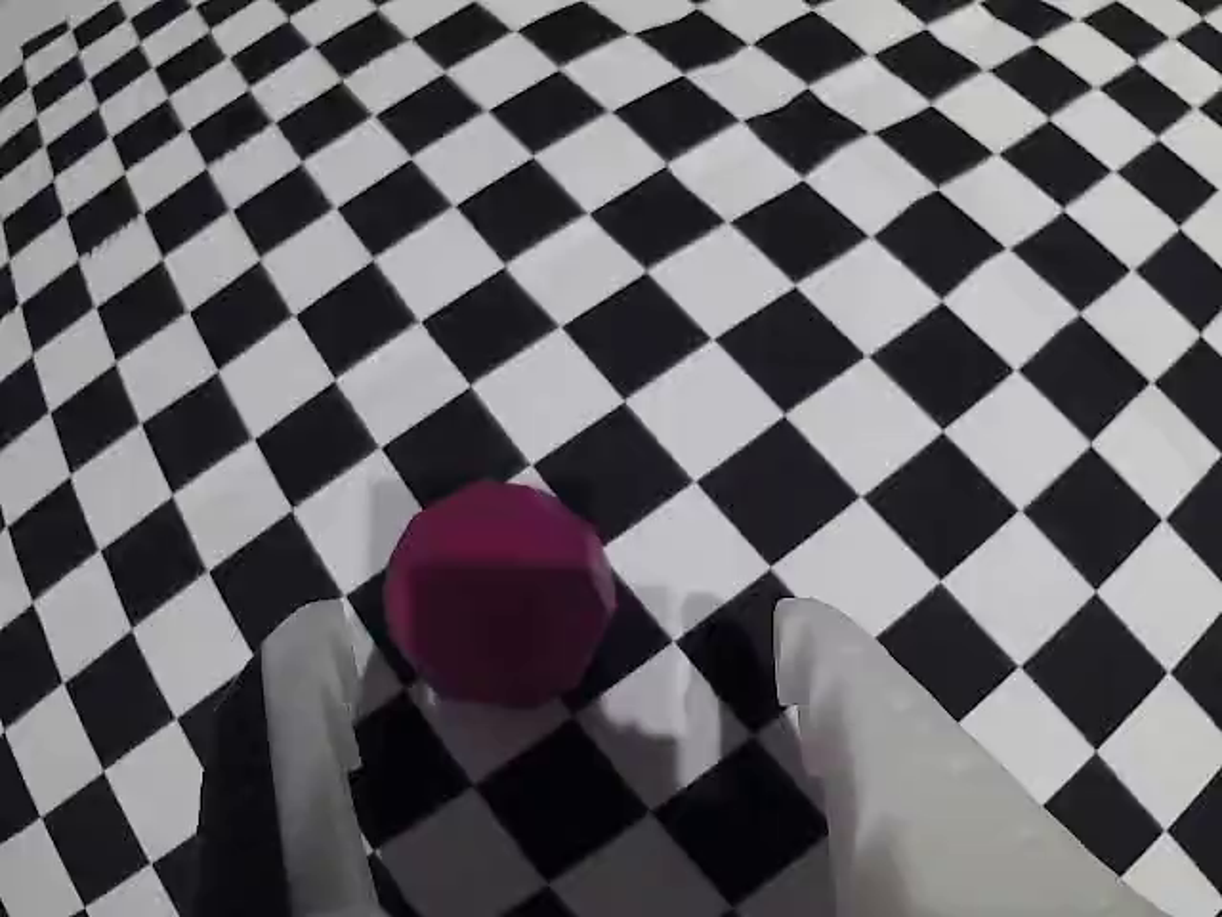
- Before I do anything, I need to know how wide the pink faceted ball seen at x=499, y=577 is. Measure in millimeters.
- It's about 33 millimeters across.
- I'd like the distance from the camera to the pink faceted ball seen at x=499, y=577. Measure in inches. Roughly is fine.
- It's roughly 6 inches from the lens.
